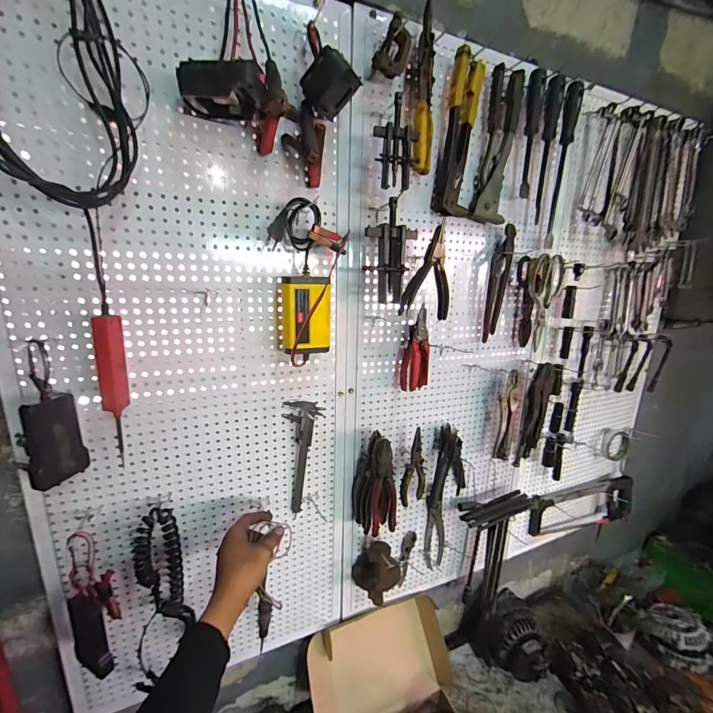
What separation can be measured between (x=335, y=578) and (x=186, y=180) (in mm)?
826

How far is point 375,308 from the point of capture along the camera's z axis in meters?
0.660

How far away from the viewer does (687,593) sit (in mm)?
1323

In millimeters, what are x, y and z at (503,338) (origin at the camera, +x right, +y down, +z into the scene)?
(344, -42, 810)

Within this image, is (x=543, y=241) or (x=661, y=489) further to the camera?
(x=661, y=489)

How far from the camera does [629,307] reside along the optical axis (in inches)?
35.23

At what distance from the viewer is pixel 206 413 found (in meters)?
0.581

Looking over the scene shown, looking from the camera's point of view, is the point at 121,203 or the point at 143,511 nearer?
the point at 121,203

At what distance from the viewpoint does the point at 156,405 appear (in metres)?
0.548

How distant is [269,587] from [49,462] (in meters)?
0.471

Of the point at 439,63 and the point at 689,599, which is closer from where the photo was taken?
the point at 439,63

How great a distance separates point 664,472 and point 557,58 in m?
1.513

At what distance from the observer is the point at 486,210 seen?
672mm

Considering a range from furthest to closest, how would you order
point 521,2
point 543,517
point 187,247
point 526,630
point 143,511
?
point 543,517 > point 526,630 > point 521,2 > point 143,511 > point 187,247

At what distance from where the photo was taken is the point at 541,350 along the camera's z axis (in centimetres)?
88.1

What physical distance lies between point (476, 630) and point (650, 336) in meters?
1.005

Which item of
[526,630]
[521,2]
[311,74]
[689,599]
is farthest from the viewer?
[689,599]

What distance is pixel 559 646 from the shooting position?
971 millimetres

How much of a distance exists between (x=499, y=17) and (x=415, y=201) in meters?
0.363

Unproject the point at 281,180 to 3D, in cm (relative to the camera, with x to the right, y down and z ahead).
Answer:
(-12.0, -28.1, 55.1)

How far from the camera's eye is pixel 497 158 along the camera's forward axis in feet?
2.177

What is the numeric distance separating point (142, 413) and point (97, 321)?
0.158 meters

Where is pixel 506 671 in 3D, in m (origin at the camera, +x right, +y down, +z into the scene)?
(0.407, 0.855, 0.940)
